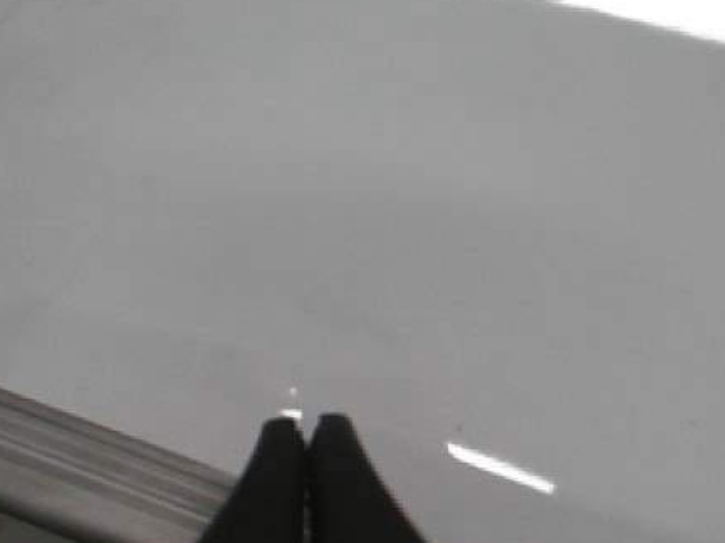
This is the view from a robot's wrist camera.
**Question:** How far from the camera would you say the spot at (329, 443) is? Use millimetres. Roughly is fine. Say it as you would aloud.
**Answer:** One hundred two millimetres.

**Question:** If I'm looking through this camera, how far away is the spot at (601, 44)? Use millimetres. Roughly is fine. Say it as you would aloud.
**Answer:** One hundred sixty-nine millimetres.

**Question:** What's the depth to the spot at (368, 41)? Use millimetres. Roughly is fine. Say it as you would aloud.
**Answer:** One hundred seventy-one millimetres.

**Question:** how far away is the spot at (323, 186) from the camera in this shot
Use millimetres. Roughly is fine. Say it as you would aloud.
**Answer:** One hundred sixty-nine millimetres.

**Question:** need distance the spot at (368, 41) to the spot at (425, 448)
Use millimetres. Roughly is fine. Say it as you would aloud.
**Answer:** Eighty-four millimetres.

**Question:** What depth would a depth sensor at the camera report for the spot at (445, 141)? Use millimetres. Roughly is fine. Say it as you would aloud.
**Answer:** One hundred sixty-eight millimetres.

**Question:** Next, the distance between the spot at (445, 141) and the spot at (323, 186). Use millimetres. Roughly is fine. Say it as you would aloud.
**Answer:** Twenty-seven millimetres.

**Question:** Tell me the distance between the spot at (329, 443) and the spot at (655, 113). Use millimetres. Roughly is fine. Say it as you would aloud.
**Answer:** One hundred four millimetres.

